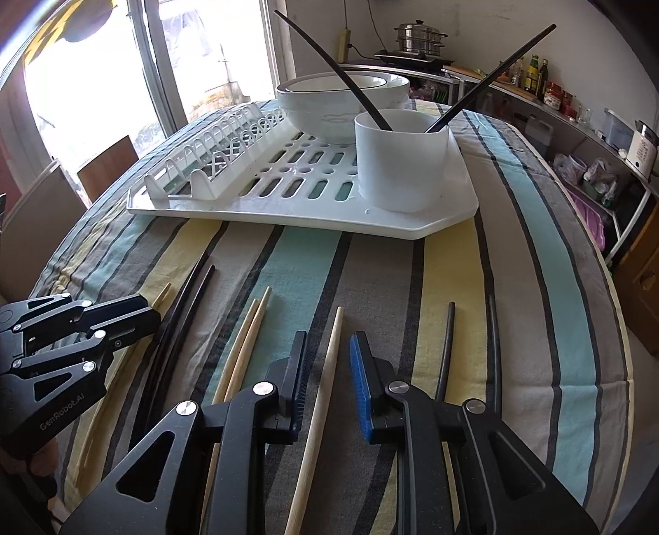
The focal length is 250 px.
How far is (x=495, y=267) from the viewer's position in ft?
0.501

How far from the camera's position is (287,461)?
96mm

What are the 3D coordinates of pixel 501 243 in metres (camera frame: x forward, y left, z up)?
(0.165, -0.137, 0.026)

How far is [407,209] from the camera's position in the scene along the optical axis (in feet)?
0.556

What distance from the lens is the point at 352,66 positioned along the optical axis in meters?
1.025

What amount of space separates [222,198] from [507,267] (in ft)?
0.802

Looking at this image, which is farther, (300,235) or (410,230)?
(300,235)

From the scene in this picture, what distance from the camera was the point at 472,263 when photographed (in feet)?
0.514

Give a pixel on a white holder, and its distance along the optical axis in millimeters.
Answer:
[402, 161], 143 millimeters

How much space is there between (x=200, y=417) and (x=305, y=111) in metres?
0.260

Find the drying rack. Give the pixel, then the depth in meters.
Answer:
(412, 222), 0.161 meters

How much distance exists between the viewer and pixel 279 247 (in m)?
0.178

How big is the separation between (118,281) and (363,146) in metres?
0.235

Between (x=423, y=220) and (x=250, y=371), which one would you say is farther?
(x=423, y=220)

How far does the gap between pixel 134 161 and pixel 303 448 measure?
1.223 meters

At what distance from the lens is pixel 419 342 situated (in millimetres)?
128

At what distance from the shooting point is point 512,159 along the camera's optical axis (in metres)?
0.253

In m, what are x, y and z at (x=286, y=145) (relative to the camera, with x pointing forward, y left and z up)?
(0.282, 0.050, 0.162)

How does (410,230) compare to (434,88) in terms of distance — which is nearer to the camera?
(410,230)
